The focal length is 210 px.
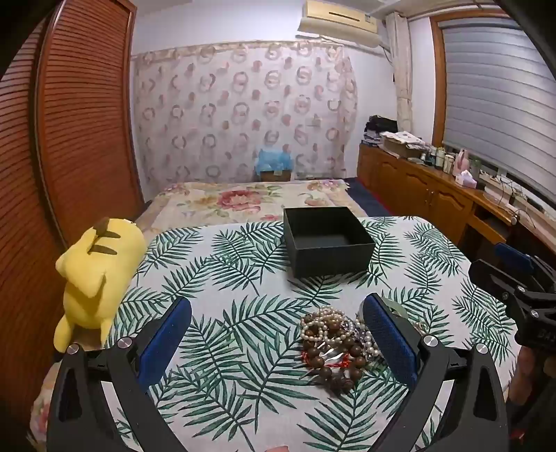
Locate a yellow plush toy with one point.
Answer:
(94, 275)

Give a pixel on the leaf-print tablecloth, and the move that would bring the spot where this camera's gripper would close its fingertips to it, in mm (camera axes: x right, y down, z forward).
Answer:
[243, 278], offset (-52, 30, 191)

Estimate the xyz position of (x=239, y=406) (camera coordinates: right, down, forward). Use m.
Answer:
(-0.039, 0.170, 0.162)

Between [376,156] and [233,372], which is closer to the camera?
[233,372]

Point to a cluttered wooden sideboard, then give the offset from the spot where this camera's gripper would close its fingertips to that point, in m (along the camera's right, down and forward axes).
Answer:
[434,181], offset (1.139, -0.436, 1.077)

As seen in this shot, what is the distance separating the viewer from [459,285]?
28.3 centimetres

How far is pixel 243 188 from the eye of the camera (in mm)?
1408

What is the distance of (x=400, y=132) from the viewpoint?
1.647 metres

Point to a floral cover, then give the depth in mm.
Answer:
[243, 200], 1262 mm

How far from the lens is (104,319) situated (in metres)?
0.381

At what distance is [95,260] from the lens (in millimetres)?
425

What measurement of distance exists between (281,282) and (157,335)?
0.826 ft

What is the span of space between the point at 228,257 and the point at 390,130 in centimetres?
221.3

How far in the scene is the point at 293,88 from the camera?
1.753 metres

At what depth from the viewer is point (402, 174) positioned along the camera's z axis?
1.543m

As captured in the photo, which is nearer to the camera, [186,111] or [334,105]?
[186,111]

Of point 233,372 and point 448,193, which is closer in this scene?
point 233,372

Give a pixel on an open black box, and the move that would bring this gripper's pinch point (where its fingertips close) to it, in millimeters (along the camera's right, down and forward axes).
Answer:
(327, 240), offset (96, -27, 277)

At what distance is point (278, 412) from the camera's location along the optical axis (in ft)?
0.518

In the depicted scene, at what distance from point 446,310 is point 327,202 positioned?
3.506 ft

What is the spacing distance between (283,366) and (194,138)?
7.089 feet

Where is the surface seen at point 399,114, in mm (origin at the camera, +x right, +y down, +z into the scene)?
(1268, -1276, 1697)
